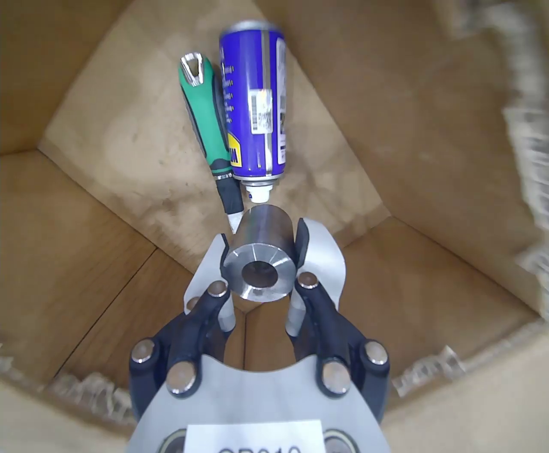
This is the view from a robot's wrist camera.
Lengthwise, the small shiny steel cylinder at (261, 262) comes in at around 2.3 inches.
The real width of the small shiny steel cylinder at (261, 262) is roughly 1.3 inches.
From the viewpoint of this photo, the blue spray can at (256, 116) is 5.6 inches away.
The Euclidean distance from the green-handled screwdriver at (205, 125) to the small shiny steel cylinder at (261, 262) measures 4.7 inches.
